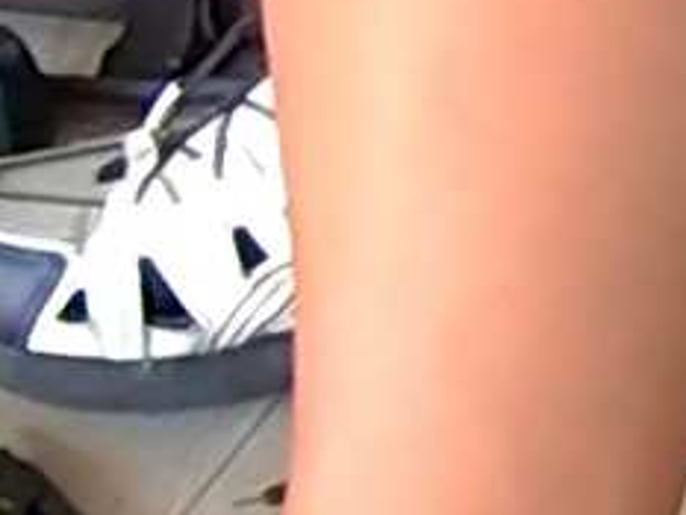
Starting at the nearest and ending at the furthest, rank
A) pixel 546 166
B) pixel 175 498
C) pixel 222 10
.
pixel 546 166, pixel 175 498, pixel 222 10

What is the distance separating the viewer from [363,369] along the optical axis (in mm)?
297

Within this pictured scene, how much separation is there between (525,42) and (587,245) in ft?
0.113

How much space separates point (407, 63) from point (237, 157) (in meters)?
0.285

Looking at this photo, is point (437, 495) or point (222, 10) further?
point (222, 10)

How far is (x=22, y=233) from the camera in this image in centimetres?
56.9

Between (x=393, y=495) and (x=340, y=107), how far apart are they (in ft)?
0.209

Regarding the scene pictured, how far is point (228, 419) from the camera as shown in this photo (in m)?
0.588

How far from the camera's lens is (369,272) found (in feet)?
0.951

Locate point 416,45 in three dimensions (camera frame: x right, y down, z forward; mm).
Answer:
(11, -30, 270)

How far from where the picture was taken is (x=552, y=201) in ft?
0.913

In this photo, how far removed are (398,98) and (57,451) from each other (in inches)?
13.27

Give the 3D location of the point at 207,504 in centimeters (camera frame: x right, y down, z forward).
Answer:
(-4.0, 7.4, 56.8)

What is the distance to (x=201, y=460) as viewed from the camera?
0.582 metres

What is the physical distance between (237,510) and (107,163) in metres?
0.117

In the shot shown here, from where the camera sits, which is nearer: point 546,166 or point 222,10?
point 546,166

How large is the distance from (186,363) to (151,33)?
17.6 cm

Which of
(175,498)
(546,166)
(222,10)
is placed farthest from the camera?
(222,10)

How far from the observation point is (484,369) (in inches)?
11.41

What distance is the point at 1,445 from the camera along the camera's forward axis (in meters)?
0.583

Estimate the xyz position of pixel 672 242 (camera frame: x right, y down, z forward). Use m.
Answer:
(0.050, -0.002, 0.287)

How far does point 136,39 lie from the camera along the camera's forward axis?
2.340 feet
